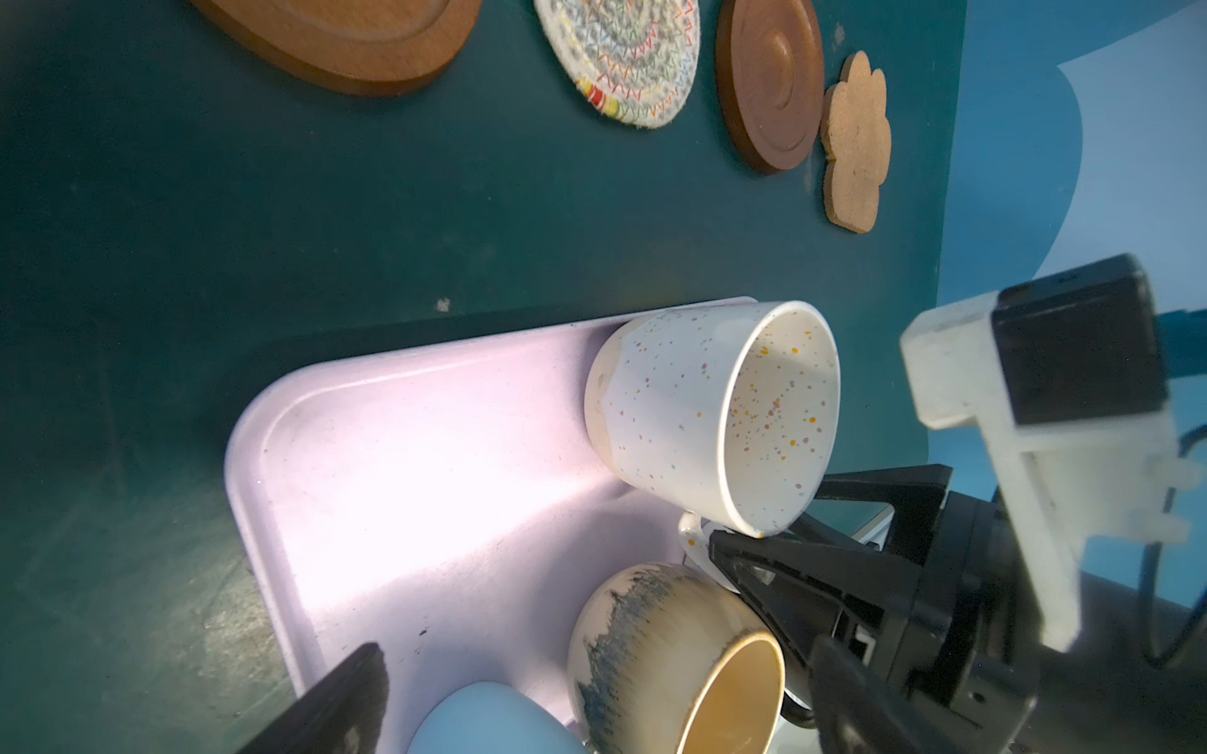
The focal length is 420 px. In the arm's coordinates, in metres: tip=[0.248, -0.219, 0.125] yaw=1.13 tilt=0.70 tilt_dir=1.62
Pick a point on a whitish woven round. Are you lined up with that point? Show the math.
Whitish woven round: pixel (626, 45)
Spot straight below the gripper: (435, 508)
Offset right in the image ≈ 0.098 m
Offset up in the image ≈ 0.198 m
Image right, in the arm's axes = (cos(yaw), sin(yaw)) = (cos(1.13), sin(1.13)) = (0.427, 0.904)
Image up, in the arm's axes = (-sin(yaw), cos(yaw)) = (-0.904, 0.427)
Move = offset right · image right + offset up · image up = 0.098 · (0.427, 0.904) + 0.198 · (-0.904, 0.427) = (-0.137, 0.173) m
New position = tip + move = (0.248, -0.219) + (-0.137, 0.173) = (0.111, -0.046) m
Length of the move = √((-0.137)² + 0.173²) = 0.221 m
Lined up (within 0.02 m)? 0.221 ≥ 0.02, so no
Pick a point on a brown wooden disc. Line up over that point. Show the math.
Brown wooden disc: pixel (769, 35)
Spot straight below the gripper: (435, 508)
Offset right in the image ≈ 0.211 m
Offset up in the image ≈ 0.241 m
Image right, in the arm's axes = (cos(yaw), sin(yaw)) = (cos(1.13), sin(1.13)) = (0.427, 0.904)
Image up, in the arm's axes = (-sin(yaw), cos(yaw)) = (-0.904, 0.427)
Move = offset right · image right + offset up · image up = 0.211 · (0.427, 0.904) + 0.241 · (-0.904, 0.427) = (-0.128, 0.294) m
New position = tip + move = (0.248, -0.219) + (-0.128, 0.294) = (0.120, 0.075) m
Length of the move = √((-0.128)² + 0.294²) = 0.321 m
Lined up to begin with (within 0.02 m)? 0.321 ≥ 0.02, so no
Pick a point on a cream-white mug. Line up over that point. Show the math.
Cream-white mug: pixel (710, 406)
Spot straight below the gripper: (435, 508)
Offset right in the image ≈ 0.072 m
Offset up in the image ≈ 0.045 m
Image right, in the arm's axes = (cos(yaw), sin(yaw)) = (cos(1.13), sin(1.13)) = (0.427, 0.904)
Image up, in the arm's axes = (-sin(yaw), cos(yaw)) = (-0.904, 0.427)
Move = offset right · image right + offset up · image up = 0.072 · (0.427, 0.904) + 0.045 · (-0.904, 0.427) = (-0.010, 0.084) m
New position = tip + move = (0.248, -0.219) + (-0.010, 0.084) = (0.238, -0.135) m
Length of the move = √((-0.010)² + 0.084²) = 0.085 m
Lined up to begin with (within 0.02 m)? 0.085 ≥ 0.02, so no
